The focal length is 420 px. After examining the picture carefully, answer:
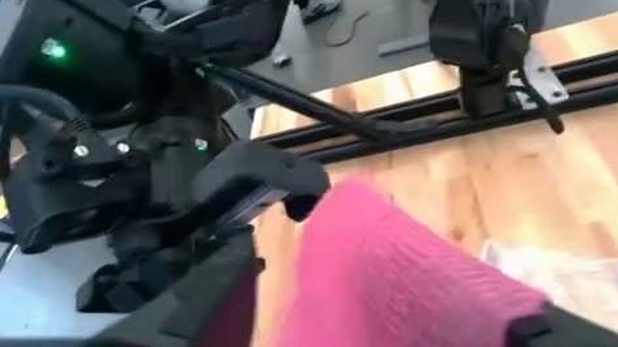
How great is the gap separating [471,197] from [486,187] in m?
0.022

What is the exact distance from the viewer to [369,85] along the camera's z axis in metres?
0.692

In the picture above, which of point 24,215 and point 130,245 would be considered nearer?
point 24,215

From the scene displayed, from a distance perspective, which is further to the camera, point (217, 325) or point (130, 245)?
point (130, 245)

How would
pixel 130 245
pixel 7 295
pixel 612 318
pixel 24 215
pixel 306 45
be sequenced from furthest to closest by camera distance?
1. pixel 306 45
2. pixel 7 295
3. pixel 612 318
4. pixel 130 245
5. pixel 24 215

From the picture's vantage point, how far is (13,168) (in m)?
0.189

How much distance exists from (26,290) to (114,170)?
2.144 meters

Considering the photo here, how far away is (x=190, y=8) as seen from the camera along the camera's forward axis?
0.251 meters

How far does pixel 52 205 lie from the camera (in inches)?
7.10

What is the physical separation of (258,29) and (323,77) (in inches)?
81.83

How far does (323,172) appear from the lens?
0.657 ft

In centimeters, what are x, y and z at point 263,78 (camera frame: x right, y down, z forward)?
(-5.8, -11.9, 53.5)

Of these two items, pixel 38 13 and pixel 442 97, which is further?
pixel 442 97

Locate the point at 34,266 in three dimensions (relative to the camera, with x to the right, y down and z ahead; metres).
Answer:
(-1.343, 0.456, 1.988)

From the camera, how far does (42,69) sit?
0.202 metres

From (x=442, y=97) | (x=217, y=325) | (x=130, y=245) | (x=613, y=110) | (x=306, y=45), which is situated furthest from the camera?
(x=306, y=45)

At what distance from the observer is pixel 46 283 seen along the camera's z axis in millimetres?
1870

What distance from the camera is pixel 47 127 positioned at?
19.3 cm

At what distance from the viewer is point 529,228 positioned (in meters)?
0.434

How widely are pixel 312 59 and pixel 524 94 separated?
6.667ft

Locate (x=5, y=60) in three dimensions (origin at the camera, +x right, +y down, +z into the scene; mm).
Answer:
(-142, -53, 192)

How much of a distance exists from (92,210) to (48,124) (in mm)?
45

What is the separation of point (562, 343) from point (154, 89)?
240 millimetres
